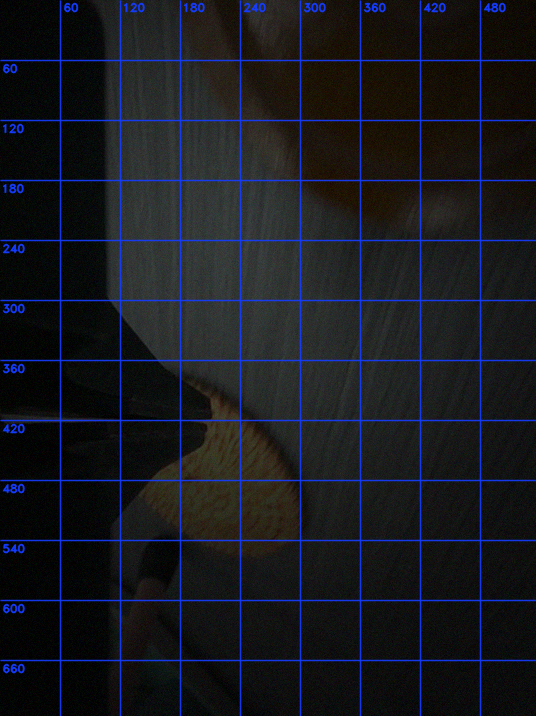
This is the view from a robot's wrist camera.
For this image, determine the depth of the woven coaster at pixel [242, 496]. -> 23 cm from the camera.
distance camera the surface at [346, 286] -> Roughly 16 cm from the viewpoint.
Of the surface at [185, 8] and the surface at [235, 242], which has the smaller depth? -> the surface at [185, 8]
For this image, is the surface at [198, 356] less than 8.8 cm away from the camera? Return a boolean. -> False
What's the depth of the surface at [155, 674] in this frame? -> Roughly 44 cm.
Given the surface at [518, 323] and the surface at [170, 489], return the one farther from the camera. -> The surface at [170, 489] sits farther back.
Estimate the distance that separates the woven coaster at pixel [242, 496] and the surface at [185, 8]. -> About 16 cm apart.
